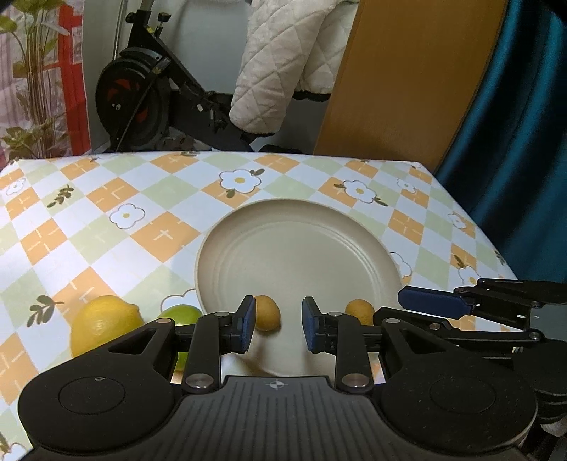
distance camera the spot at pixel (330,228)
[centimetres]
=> The spot at pixel (330,228) is at a depth of 29.9 centimetres.
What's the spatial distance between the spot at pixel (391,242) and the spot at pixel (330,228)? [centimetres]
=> The straight-line distance between the spot at pixel (391,242) and the spot at pixel (330,228) is 9.4 centimetres.
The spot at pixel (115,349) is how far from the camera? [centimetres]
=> The depth of the spot at pixel (115,349) is 6.9 centimetres.
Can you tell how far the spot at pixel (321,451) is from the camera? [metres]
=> The spot at pixel (321,451) is at a depth of 0.039 metres.
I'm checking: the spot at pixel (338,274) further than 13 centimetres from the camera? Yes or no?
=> yes
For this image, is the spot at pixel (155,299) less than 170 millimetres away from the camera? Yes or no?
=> no
